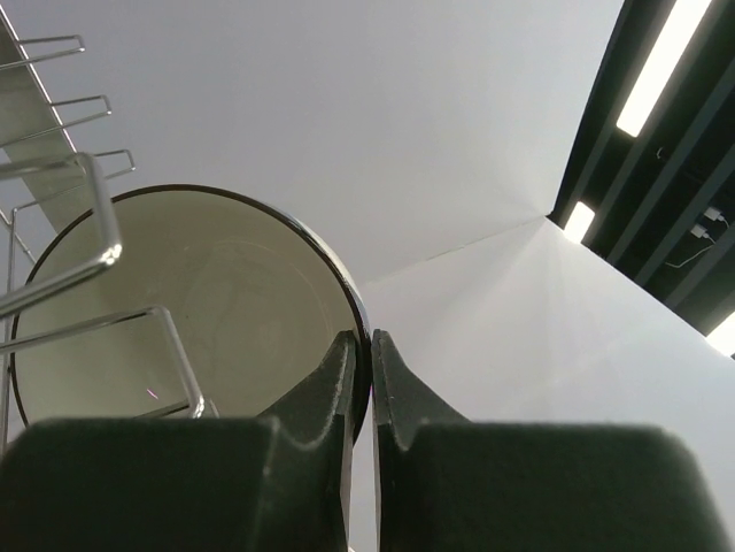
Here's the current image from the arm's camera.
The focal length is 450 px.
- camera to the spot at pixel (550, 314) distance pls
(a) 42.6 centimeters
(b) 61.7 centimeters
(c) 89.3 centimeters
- (b) 61.7 centimeters
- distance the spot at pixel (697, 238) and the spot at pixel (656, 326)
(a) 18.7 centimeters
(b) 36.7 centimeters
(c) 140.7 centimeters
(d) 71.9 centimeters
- (c) 140.7 centimeters
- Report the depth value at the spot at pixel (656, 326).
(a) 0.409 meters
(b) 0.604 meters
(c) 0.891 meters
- (b) 0.604 meters
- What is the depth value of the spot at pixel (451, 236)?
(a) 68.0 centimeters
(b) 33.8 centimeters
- (a) 68.0 centimeters
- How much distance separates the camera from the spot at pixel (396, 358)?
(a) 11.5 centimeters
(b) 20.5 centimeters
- (a) 11.5 centimeters
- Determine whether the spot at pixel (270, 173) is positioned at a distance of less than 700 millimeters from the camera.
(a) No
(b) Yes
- (b) Yes
